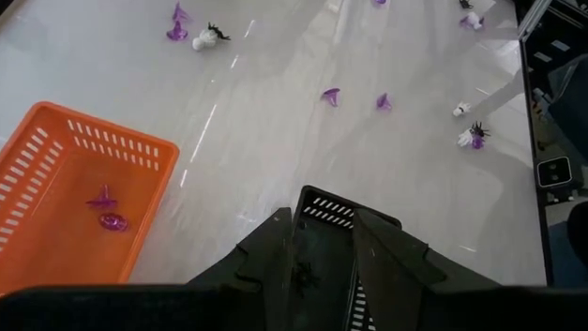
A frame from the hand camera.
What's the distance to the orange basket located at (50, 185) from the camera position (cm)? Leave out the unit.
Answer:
26.7
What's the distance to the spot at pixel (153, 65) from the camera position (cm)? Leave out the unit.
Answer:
34.1
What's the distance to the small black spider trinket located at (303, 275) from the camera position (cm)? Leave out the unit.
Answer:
31.3
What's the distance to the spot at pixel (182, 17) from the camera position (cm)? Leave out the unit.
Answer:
37.3
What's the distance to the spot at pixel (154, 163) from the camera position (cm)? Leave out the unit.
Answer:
28.5
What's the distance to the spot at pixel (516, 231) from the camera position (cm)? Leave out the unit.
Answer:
43.2
